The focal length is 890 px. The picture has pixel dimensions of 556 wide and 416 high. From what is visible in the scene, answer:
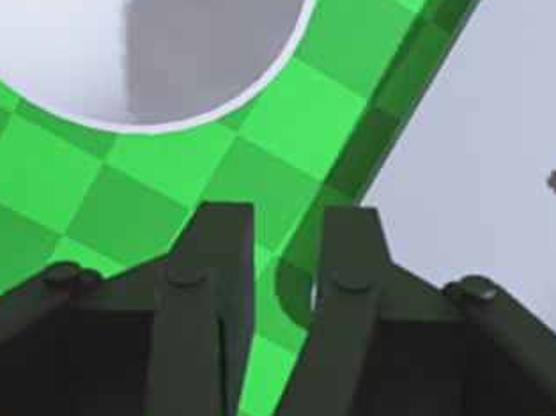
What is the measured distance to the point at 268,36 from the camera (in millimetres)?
332

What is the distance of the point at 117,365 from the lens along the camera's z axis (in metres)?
0.114

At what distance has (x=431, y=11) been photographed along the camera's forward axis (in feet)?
1.156

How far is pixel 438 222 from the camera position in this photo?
39.1cm

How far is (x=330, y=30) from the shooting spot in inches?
14.20

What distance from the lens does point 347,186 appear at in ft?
1.283

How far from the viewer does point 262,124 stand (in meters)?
0.382
